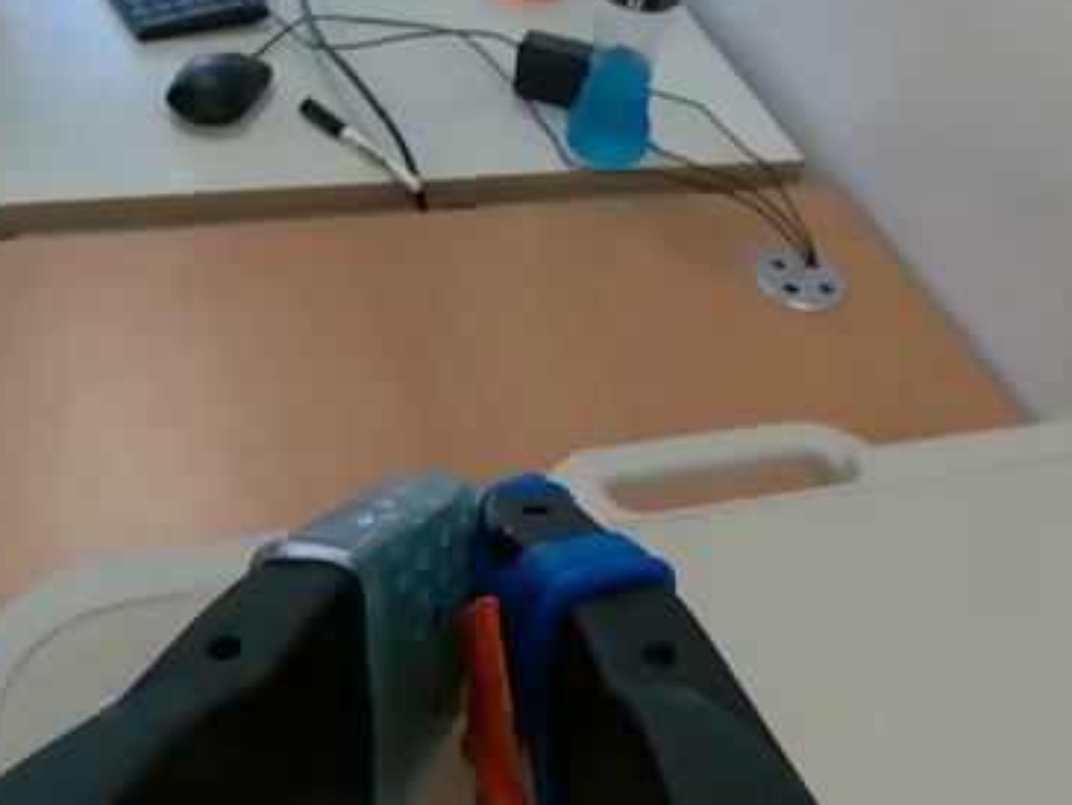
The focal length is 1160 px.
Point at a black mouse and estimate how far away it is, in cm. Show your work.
Position in the image: (212, 89)
Endpoints: (168, 89), (265, 89)
Apparent size = 265 - 168 = 97 px
Actual size ≈ 7.2 cm
Depth = focal length · actual size / apparent size = 1160 · 7.2 / 97 = 86.1 cm
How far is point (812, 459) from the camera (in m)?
0.443
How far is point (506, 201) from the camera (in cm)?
90.0
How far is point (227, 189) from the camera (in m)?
0.822
